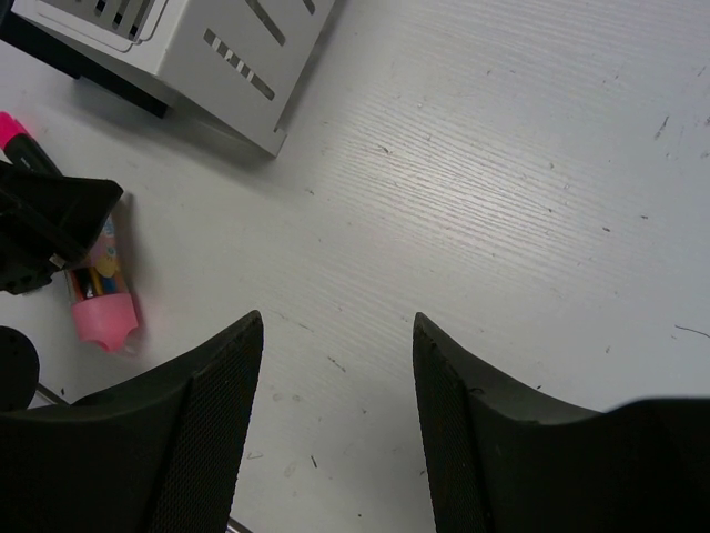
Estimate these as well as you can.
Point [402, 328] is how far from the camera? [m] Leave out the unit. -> 0.298
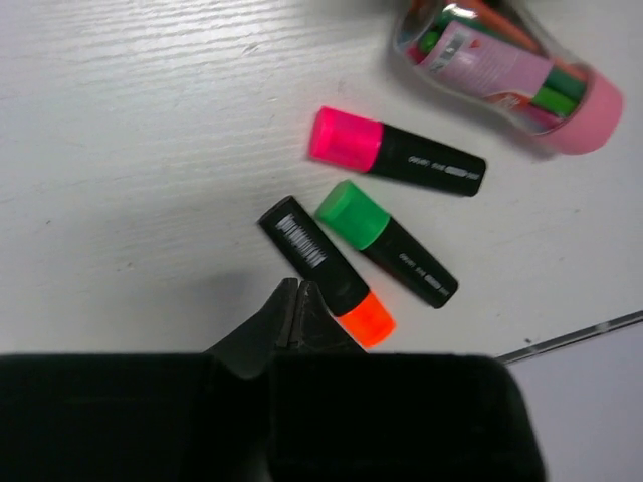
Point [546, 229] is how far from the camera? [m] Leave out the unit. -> 0.267
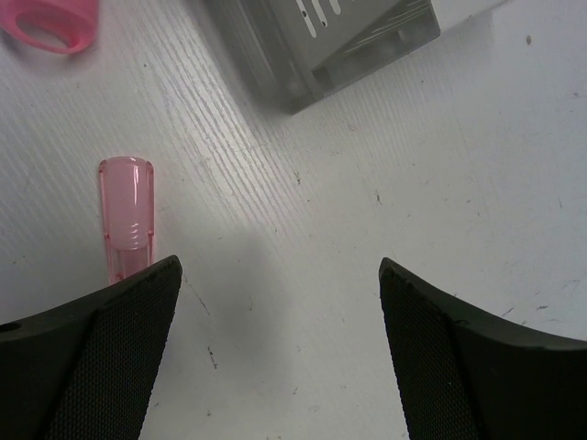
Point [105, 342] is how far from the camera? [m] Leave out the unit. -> 0.090
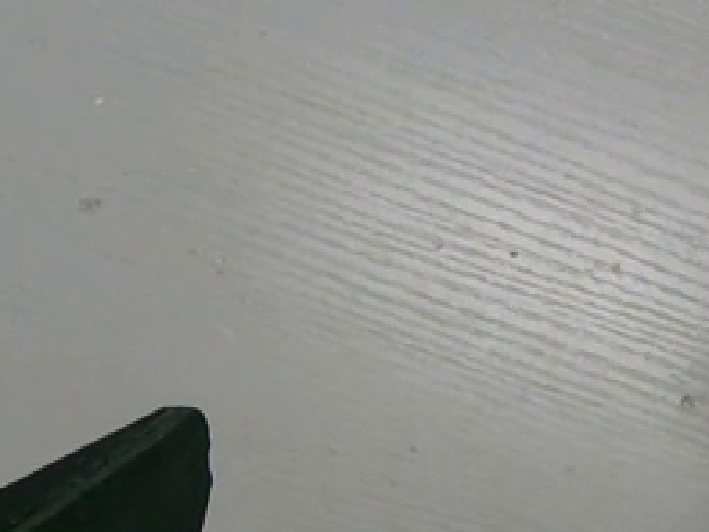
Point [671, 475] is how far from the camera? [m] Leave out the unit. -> 0.288
